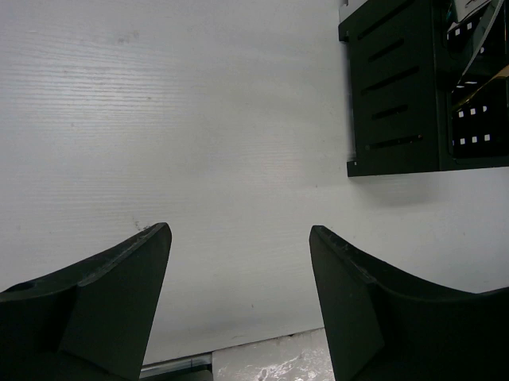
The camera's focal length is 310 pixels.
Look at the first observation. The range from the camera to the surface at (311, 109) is 14.3 inches.
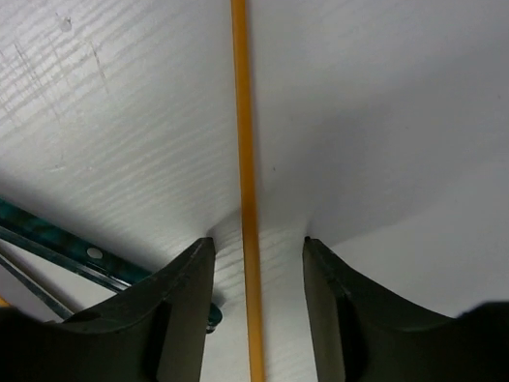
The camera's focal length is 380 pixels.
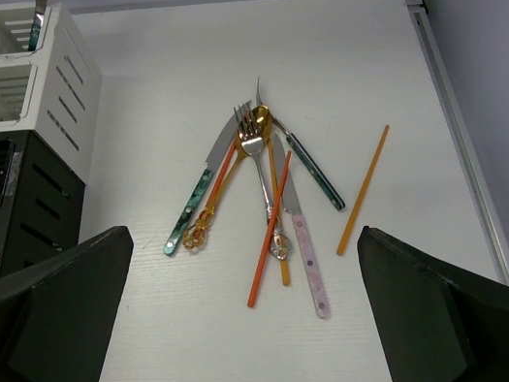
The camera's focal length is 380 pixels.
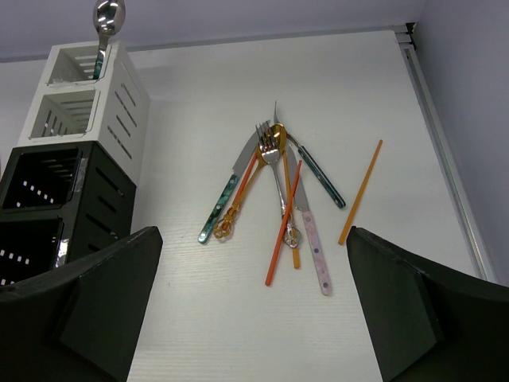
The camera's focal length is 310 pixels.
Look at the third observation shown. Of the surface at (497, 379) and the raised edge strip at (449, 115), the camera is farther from the raised edge strip at (449, 115).
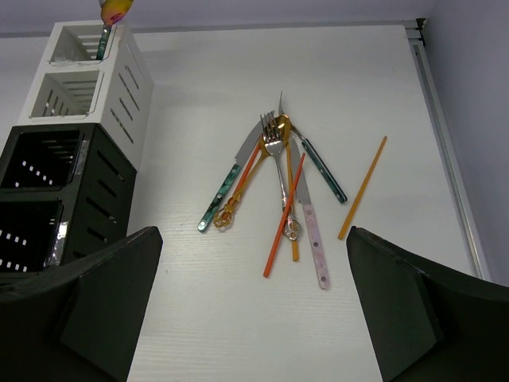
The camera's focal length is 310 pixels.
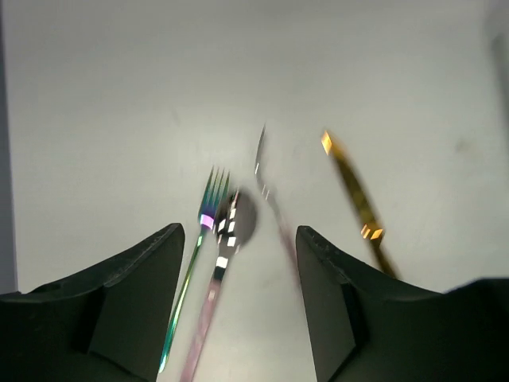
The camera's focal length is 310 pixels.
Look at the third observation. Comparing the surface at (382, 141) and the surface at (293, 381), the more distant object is the surface at (382, 141).
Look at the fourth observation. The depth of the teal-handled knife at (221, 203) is 18.2 inches.
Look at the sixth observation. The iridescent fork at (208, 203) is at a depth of 13.4 inches.
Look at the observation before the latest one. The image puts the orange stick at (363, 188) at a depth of 17.8 inches.
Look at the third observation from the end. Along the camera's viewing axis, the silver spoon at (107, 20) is 17.2 inches out.
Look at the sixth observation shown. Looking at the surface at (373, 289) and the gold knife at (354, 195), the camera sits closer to the surface at (373, 289).
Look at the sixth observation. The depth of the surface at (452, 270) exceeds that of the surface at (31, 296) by 9.8 inches.
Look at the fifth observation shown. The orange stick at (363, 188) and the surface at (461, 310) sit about 15.9 inches from each other.
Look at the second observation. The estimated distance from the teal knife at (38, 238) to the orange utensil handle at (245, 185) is 3.0 inches.
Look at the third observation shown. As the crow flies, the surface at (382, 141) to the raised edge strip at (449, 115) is 4.3 inches.
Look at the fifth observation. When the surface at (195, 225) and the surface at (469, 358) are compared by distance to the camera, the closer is the surface at (469, 358).
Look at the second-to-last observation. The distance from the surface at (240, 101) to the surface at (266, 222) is 8.7 inches.
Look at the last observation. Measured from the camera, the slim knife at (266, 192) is 13.2 inches away.
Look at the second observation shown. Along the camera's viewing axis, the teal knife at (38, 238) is 5.4 inches out.
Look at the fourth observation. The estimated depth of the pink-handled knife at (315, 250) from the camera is 16.5 inches.
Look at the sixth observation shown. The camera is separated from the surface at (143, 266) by 3.8 inches.
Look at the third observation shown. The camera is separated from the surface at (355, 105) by 20.1 inches.
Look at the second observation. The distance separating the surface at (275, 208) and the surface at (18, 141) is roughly 3.7 inches.
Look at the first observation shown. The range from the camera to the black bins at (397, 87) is 11.6 inches.
